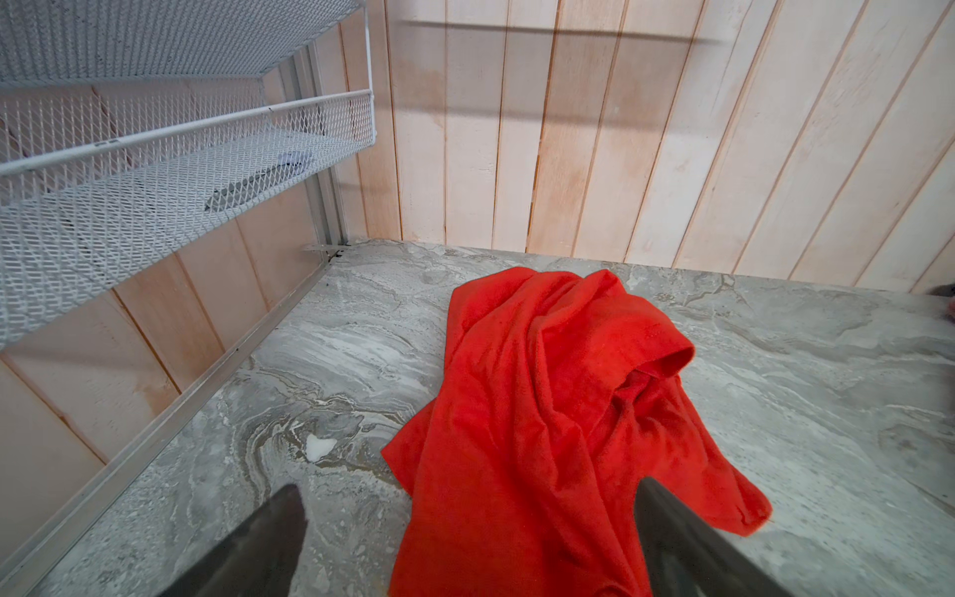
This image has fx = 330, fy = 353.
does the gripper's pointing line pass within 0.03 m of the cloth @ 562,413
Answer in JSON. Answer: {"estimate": false}
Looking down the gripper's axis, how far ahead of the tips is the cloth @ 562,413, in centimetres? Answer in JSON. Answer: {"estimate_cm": 7.5}
